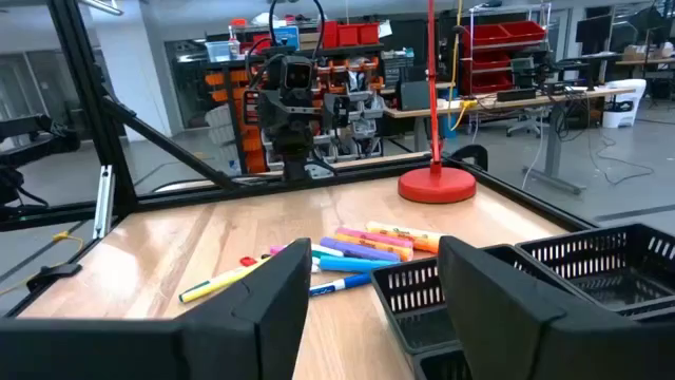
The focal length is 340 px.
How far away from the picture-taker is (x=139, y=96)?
486.3cm

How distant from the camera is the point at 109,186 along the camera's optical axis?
2.137ft

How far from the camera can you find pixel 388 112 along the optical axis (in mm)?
2285

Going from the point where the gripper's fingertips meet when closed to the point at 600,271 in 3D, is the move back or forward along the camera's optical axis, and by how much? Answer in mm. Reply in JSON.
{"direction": "forward", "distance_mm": 259}

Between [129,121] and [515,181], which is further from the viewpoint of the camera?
[515,181]

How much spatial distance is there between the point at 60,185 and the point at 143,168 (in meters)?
0.760

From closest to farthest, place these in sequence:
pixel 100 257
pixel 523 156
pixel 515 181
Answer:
pixel 100 257 → pixel 515 181 → pixel 523 156

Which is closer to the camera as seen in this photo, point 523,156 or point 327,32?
point 327,32

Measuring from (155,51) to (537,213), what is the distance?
5.520 metres

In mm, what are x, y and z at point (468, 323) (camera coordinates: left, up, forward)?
(-33, -33, 85)

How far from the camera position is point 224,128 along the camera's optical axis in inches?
102.34

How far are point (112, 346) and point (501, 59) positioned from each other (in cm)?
439.6

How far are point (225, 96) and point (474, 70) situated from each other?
2.565 meters

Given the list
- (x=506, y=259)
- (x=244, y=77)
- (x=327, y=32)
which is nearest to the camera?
(x=506, y=259)

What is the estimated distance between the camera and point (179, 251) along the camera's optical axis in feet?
1.732

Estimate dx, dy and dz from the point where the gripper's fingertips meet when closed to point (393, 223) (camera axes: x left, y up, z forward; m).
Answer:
(-0.078, -0.033, 0.443)

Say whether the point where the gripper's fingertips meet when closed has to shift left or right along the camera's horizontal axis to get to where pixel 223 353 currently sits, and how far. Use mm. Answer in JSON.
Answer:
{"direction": "left", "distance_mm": 26}

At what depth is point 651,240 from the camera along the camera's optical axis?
13.97 inches

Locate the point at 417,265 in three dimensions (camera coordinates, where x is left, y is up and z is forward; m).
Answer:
(-0.078, -0.074, 0.339)

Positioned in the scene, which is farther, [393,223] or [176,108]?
[176,108]

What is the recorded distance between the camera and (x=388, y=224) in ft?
1.799

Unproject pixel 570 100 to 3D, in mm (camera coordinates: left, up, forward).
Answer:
(-1654, 647, 2413)

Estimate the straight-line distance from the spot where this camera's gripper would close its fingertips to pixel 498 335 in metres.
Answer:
0.045

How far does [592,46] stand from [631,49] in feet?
2.259

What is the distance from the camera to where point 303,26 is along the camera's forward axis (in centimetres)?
237.9

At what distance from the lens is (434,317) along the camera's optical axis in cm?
33.8

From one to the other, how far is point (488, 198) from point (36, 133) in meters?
1.072
